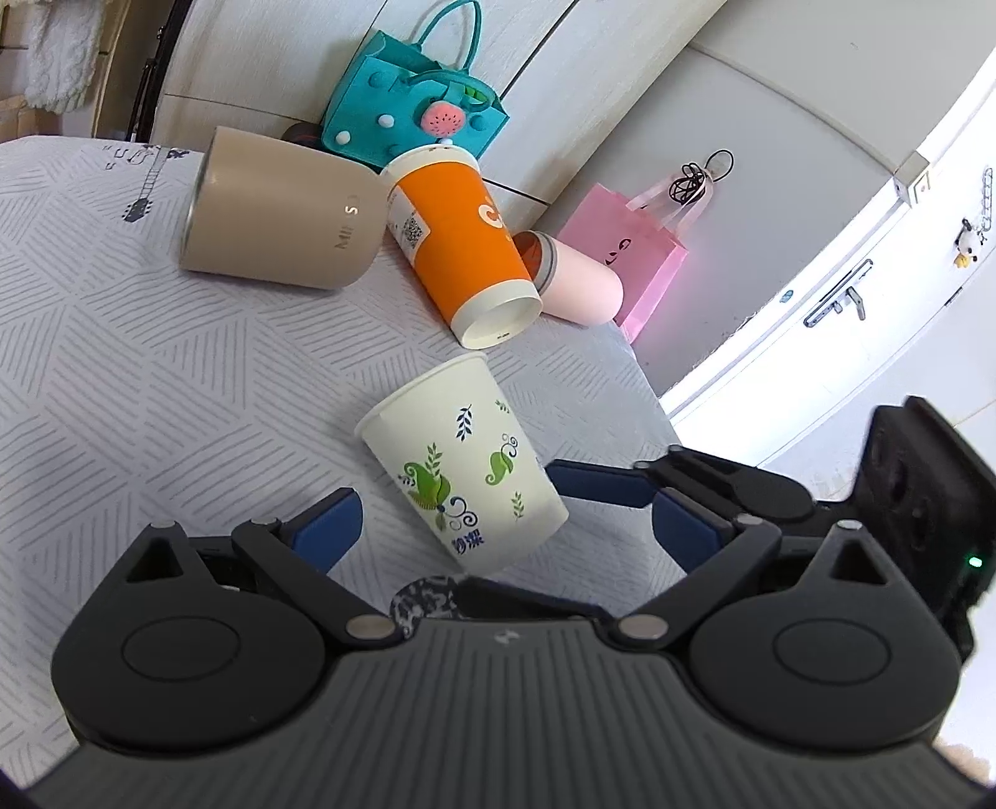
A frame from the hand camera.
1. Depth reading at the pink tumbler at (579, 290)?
15.0 inches
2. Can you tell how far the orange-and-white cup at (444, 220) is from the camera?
11.2 inches
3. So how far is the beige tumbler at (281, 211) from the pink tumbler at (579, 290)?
10.0 inches
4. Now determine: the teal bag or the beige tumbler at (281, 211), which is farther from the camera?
the teal bag
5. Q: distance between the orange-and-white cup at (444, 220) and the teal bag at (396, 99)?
21.2 inches
